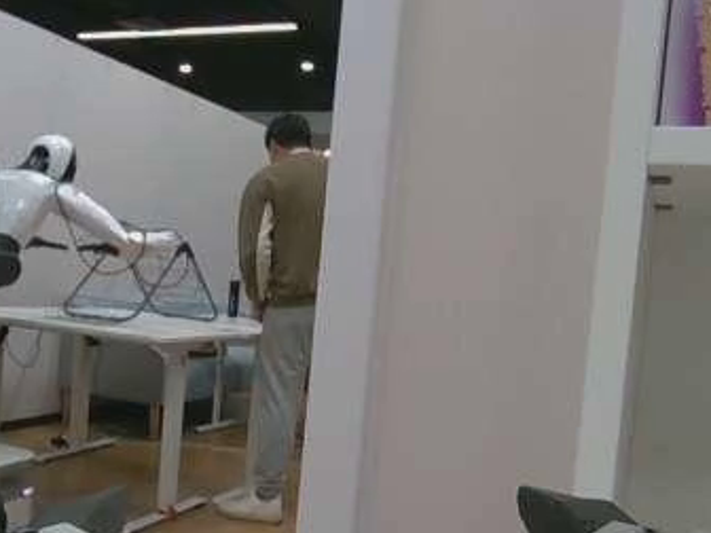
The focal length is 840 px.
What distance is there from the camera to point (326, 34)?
6379 millimetres

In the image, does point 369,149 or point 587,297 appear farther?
point 369,149

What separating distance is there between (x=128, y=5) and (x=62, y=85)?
101.77 inches

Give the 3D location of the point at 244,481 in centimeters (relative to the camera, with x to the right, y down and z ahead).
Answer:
(-51.1, 97.0, 369.3)

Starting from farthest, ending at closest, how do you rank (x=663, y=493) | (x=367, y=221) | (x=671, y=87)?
(x=367, y=221) → (x=663, y=493) → (x=671, y=87)

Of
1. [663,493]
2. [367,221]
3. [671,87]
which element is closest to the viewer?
[671,87]

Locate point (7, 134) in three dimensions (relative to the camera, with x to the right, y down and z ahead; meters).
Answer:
(-1.761, -0.669, 4.086)

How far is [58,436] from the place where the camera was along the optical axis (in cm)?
408.0

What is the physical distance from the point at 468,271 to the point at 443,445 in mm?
142

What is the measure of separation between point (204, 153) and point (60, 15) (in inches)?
87.70

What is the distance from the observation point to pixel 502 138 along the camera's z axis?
26.56 inches

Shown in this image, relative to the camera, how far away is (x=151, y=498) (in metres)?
3.320

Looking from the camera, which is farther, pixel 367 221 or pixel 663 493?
pixel 367 221

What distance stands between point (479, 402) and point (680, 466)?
0.497 feet

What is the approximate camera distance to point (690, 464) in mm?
612

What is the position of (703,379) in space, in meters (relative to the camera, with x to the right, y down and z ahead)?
(0.245, 0.081, 0.611)

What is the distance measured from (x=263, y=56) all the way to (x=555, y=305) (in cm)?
630.1

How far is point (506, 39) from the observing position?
677mm

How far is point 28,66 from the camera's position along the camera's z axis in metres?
4.229

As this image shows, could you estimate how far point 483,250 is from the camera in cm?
67.6

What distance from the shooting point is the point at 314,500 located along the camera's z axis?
0.713 m

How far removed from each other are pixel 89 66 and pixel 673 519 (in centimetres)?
455.3

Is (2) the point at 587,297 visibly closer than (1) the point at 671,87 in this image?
No
